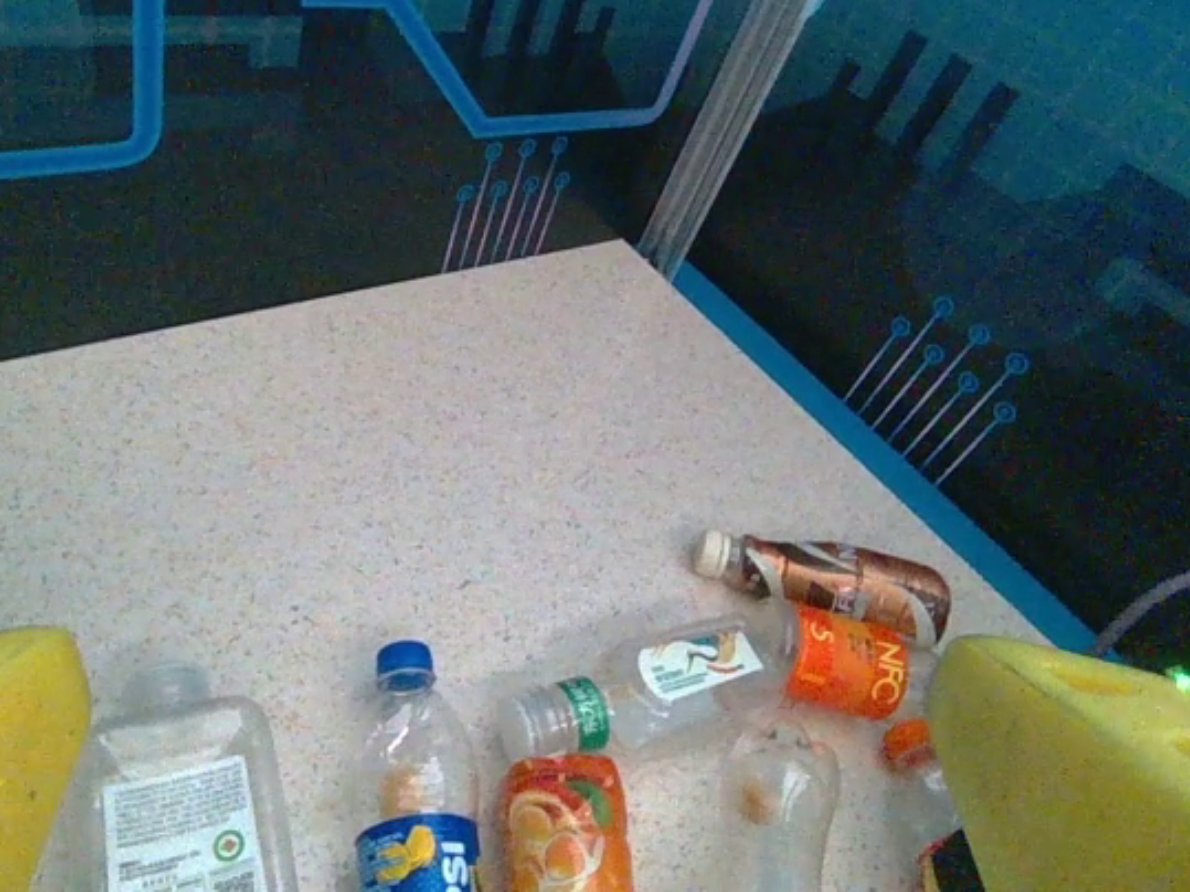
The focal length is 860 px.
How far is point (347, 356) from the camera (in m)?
0.674
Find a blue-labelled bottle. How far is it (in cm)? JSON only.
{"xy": [418, 782], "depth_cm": 39.9}
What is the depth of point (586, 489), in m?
0.639
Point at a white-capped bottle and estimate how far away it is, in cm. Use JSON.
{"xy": [678, 681], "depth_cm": 46.9}
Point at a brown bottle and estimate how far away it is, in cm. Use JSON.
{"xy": [864, 583], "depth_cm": 56.7}
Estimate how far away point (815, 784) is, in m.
0.455
